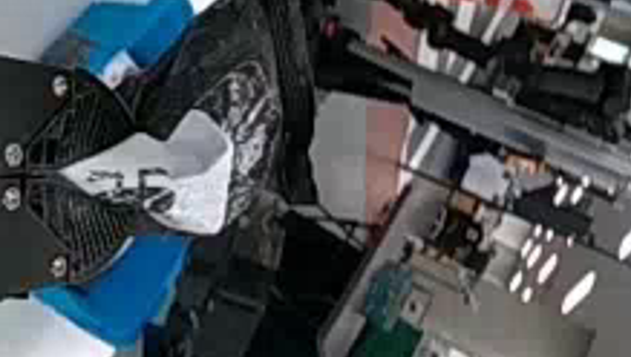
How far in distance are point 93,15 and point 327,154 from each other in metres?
3.496

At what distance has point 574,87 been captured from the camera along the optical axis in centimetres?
180.0

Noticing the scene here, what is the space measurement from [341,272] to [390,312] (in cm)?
30.3

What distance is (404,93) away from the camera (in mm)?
2056

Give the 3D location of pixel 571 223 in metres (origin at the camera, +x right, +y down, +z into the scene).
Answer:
(2.816, 0.490, 6.758)

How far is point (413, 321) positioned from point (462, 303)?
4436 millimetres

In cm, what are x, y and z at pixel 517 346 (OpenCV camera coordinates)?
(223.2, 186.5, 682.7)

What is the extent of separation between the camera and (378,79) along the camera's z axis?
6.798 ft

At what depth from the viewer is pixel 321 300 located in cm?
288.7

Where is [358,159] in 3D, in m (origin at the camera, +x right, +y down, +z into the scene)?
(0.334, -0.144, 4.777)

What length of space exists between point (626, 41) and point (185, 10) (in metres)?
11.897

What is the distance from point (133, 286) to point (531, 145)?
1569 mm

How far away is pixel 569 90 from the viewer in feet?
5.930

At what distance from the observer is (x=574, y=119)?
6.210ft

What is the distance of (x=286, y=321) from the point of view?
3.154 m

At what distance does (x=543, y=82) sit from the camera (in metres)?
1.845

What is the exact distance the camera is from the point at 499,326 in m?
7.044
